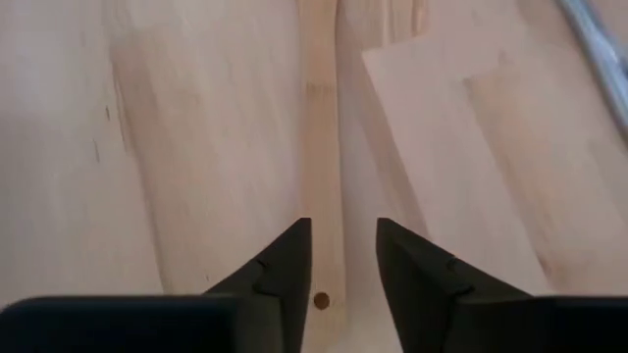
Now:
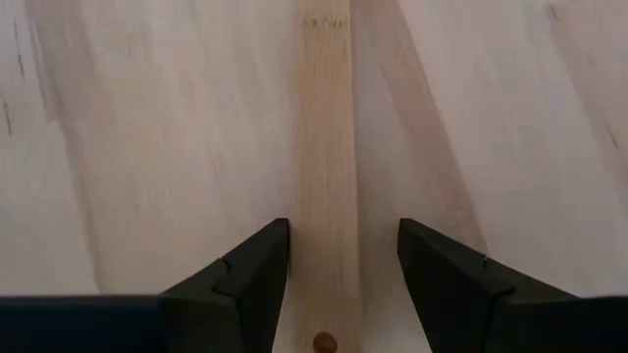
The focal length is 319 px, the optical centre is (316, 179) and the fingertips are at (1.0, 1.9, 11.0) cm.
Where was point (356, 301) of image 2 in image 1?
[342, 268]
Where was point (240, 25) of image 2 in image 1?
[262, 87]
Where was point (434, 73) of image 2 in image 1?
[394, 123]
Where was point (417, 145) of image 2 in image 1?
[383, 171]
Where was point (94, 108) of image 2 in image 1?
[159, 142]
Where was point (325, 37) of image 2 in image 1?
[320, 99]
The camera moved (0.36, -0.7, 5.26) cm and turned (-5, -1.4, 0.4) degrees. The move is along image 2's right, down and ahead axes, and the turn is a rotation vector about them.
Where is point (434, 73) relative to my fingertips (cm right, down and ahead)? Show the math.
Match in image 1: (394, 123)
Lens distortion: small
With the camera's turn undone = (394, 123) rotated by (5, 1.4, -0.4) degrees = (403, 93)
Shift in x = 403 − 434 = -31 px
Pixels from centre = 403 − 316 = 87 px
Depth = (focal length × move right − pixels from centre × move ahead) / shift = (319 × 0.36 − 87 × 5.26) / (-31) = (114.84 − 457.62) / (-31) = -342.78 / (-31) = 11.1 cm
Right of the camera = (x − centre x) × depth / focal length = (434 − 316) × 11.1 / 319 = 4.1 cm
Down from the camera = (y − centre y) × depth / focal length = (73 − 179) × 11.1 / 319 = -3.7 cm
From the fingertips = (right, down, depth) − fingertips = (4.1, -3.7, 11.1) − (1.0, 1.9, 11.0) = (3.1, -5.6, 0.1) cm
If I closed now, would that point be between the fingertips? no
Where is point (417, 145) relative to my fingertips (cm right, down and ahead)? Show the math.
Match in image 1: (383, 171)
Lens distortion: small
With the camera's turn undone = (383, 171) rotated by (5, 1.4, -0.4) degrees = (391, 142)
Shift in x = 391 − 417 = -26 px
Pixels from centre = 391 − 316 = 75 px
Depth = (focal length × move right − pixels from centre × move ahead) / shift = (319 × 0.36 − 75 × 5.26) / (-26) = (114.84 − 394.5) / (-26) = -279.66 / (-26) = 10.8 cm
Right of the camera = (x − centre x) × depth / focal length = (417 − 316) × 10.8 / 319 = 3.4 cm
Down from the camera = (y − centre y) × depth / focal length = (145 − 179) × 10.8 / 319 = -1.2 cm
From the fingertips = (right, down, depth) − fingertips = (3.4, -1.2, 10.8) − (1.0, 1.9, 11.0) = (2.4, -3.1, -0.2) cm
If I closed now, would that point be between the fingertips? no
